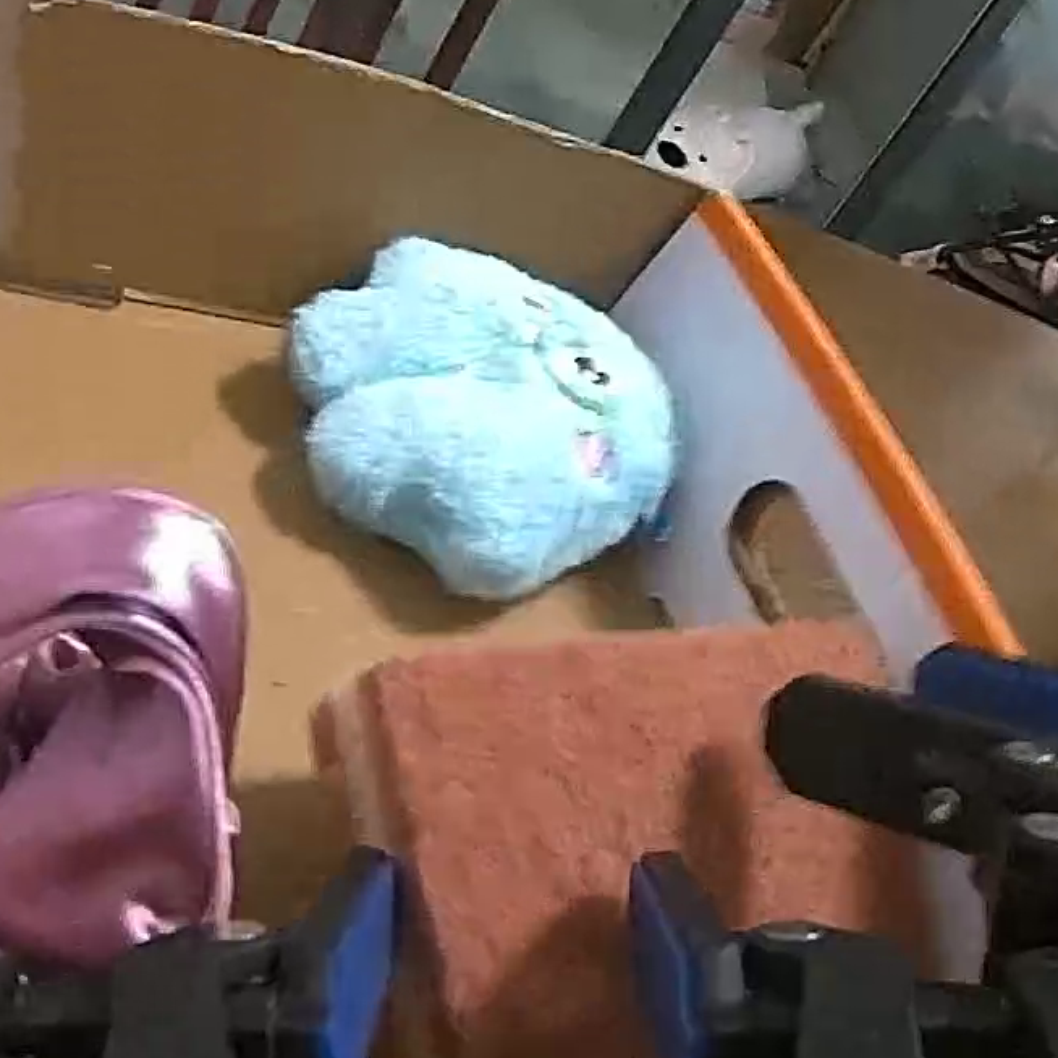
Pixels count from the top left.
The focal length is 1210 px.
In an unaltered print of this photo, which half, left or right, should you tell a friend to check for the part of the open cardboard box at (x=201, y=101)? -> left
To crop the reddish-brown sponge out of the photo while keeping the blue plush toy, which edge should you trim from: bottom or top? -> bottom
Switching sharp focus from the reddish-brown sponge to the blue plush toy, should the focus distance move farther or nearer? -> farther
